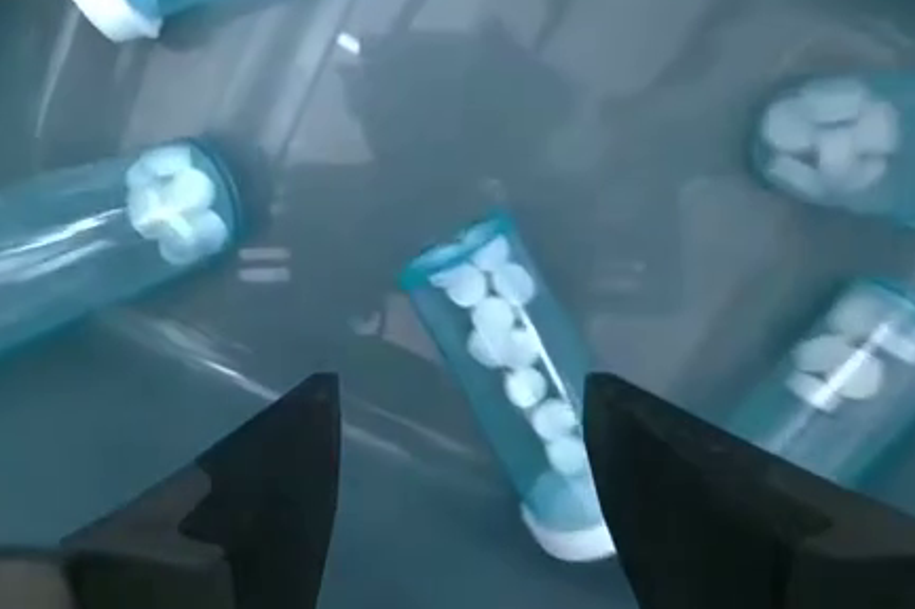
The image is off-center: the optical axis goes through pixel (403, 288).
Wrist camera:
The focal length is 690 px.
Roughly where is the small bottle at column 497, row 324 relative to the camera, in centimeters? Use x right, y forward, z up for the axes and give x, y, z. (1.8, 12.7, -0.7)
